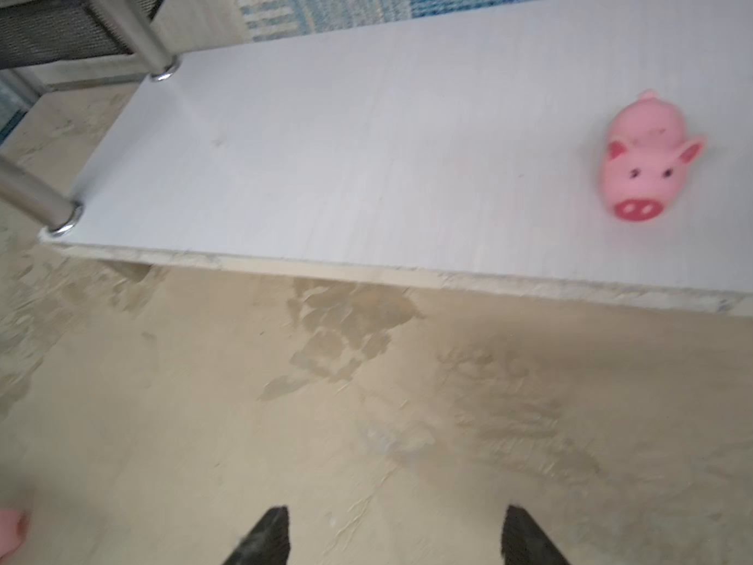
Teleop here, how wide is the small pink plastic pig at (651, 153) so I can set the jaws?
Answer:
around 3.4 centimetres
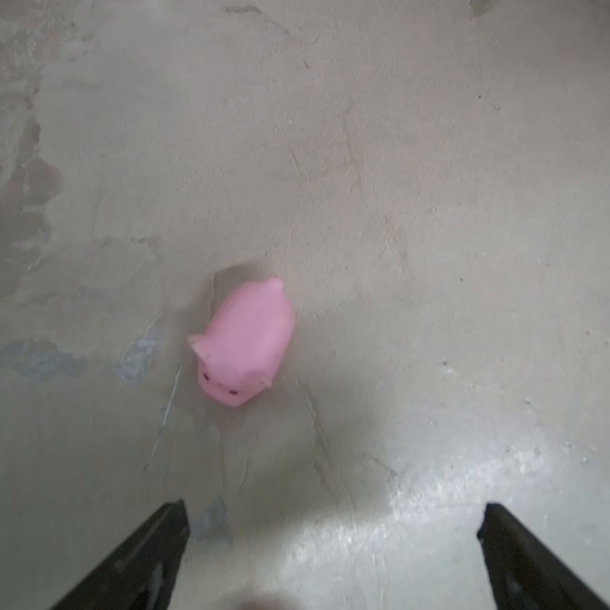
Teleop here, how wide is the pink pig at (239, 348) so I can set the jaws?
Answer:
around 3.0 centimetres
